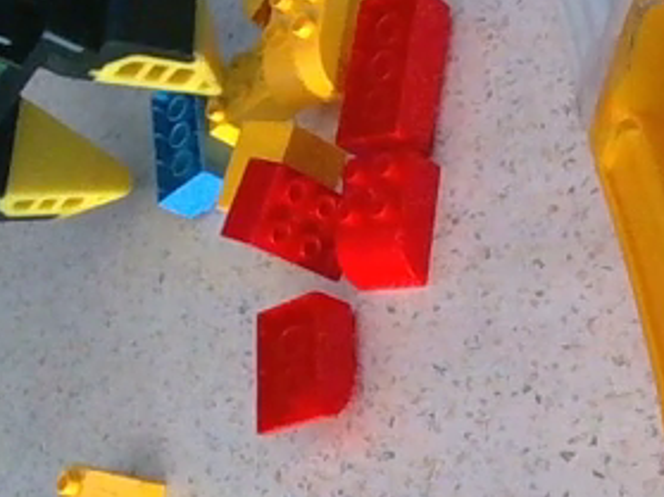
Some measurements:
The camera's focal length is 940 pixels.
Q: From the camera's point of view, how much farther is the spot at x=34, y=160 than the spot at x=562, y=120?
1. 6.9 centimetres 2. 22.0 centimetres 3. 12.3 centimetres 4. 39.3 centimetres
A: 3
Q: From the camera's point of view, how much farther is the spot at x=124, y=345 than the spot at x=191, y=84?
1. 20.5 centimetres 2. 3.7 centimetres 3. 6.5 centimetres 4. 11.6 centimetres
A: 3
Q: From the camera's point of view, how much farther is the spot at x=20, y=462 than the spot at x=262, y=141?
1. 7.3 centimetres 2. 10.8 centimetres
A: 2
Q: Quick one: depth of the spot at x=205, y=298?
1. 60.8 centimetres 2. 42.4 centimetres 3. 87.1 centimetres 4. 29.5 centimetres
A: 2
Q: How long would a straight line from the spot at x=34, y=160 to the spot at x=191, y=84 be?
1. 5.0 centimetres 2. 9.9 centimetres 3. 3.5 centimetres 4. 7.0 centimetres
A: 2
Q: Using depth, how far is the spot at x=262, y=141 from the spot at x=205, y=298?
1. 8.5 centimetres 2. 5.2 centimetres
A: 1
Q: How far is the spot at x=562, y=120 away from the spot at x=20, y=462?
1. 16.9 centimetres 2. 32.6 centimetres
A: 2
